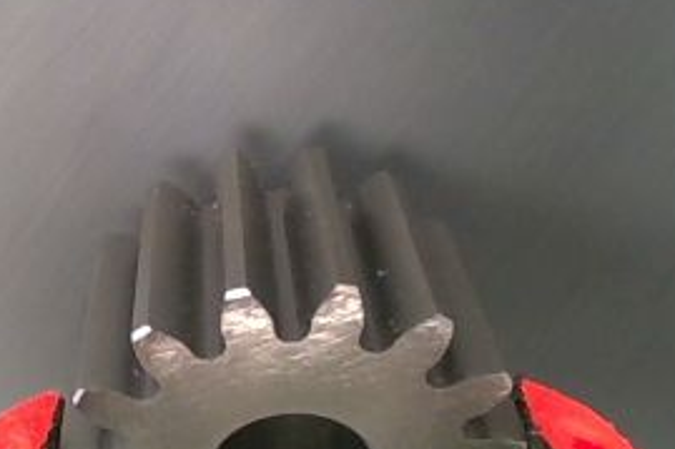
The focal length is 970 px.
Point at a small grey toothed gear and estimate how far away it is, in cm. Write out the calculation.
Location: (294, 395)
Opposite edges: (68, 421), (494, 353)
Size in pixels = √((494 − 68)² + (421 − 353)²) = 431 px
Real size ≈ 3.8 cm
Depth = focal length × real size ÷ size in pixels = 970 × 3.8 ÷ 431 = 8.6 cm
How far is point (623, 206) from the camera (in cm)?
11.0
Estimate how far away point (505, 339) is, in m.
0.12
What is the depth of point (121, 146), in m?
0.11
